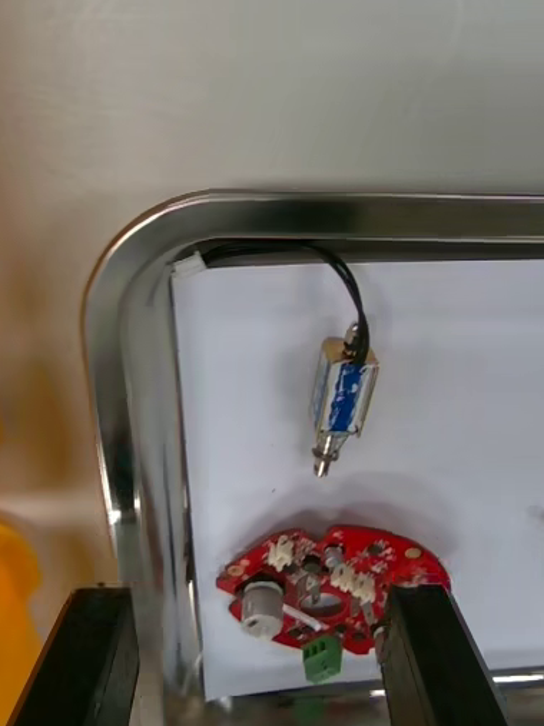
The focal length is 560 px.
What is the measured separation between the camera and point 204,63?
146 millimetres

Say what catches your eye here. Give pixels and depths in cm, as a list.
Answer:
- tray [125, 325]: 14.7 cm

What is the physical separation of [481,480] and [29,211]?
187 mm

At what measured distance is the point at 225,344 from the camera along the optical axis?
0.601ft

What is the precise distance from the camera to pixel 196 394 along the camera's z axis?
19.1 cm

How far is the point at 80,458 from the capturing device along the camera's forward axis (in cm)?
20.5

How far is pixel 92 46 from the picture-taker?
0.466ft

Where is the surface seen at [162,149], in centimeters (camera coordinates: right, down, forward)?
(-3.1, -6.0, 15.5)

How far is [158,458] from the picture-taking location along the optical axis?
186 mm

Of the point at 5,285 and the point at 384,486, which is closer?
the point at 5,285

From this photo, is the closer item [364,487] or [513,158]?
[513,158]

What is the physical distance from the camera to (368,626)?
24.8 cm

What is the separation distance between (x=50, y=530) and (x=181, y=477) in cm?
6.1

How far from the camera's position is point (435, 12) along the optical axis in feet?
0.473

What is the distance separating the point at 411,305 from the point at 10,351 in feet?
0.431

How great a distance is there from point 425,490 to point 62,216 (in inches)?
6.44

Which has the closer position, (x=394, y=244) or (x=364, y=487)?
(x=394, y=244)

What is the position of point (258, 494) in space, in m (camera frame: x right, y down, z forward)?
(-0.005, 0.050, 0.215)
